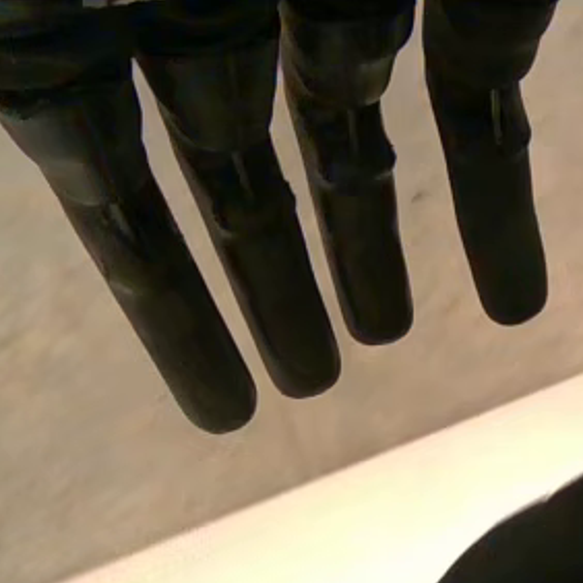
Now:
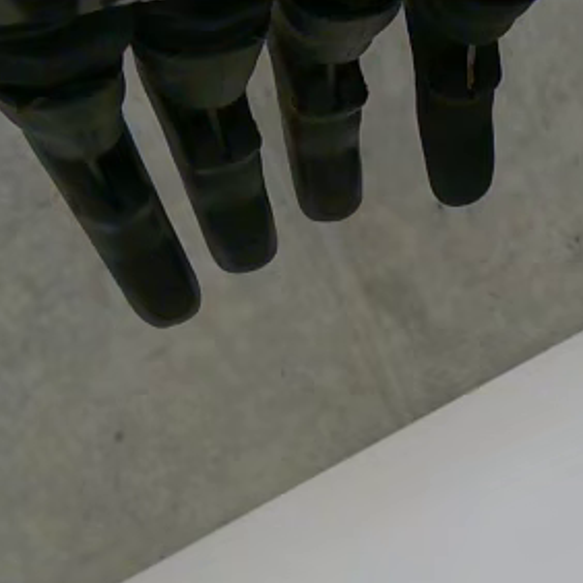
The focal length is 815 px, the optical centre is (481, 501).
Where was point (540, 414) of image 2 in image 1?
[486, 477]
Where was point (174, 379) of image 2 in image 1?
[15, 379]
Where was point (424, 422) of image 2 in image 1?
[334, 477]
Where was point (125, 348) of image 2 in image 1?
out of view
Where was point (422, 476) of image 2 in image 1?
[336, 537]
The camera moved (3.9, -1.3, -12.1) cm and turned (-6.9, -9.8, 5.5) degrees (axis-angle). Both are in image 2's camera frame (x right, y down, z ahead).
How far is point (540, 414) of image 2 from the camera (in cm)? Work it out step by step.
In image 1: (486, 477)
Lens distortion: small
Without the rotation = (486, 477) rotated by (6.9, 9.8, -5.5) degrees = (621, 369)
Parallax in x = 621 - 540 = 81 px
Pixels from centre = 621 - 481 = 140 px
Depth = (focal length * move right - pixels from centre * move ahead) / parallax = (815 * 3.9 - 140 * (-12.1)) / 81 = (3178.5 - (-1694)) / 81 = 4872.5 / 81 = 60.2 cm
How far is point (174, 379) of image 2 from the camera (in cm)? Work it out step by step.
In image 1: (15, 379)
Lens distortion: small
Without the rotation = (15, 379) rotated by (6.9, 9.8, -5.5) degrees = (164, 327)
Parallax in y = 327 - 379 = -52 px
Pixels from centre = 327 - 501 = -174 px
Depth = (focal length * move down - pixels from centre * move ahead) / parallax = (815 * (-1.3) - (-174) * (-12.1)) / (-52) = (-1059.5 - 2105.4) / (-52) = -3164.9 / (-52) = 60.9 cm
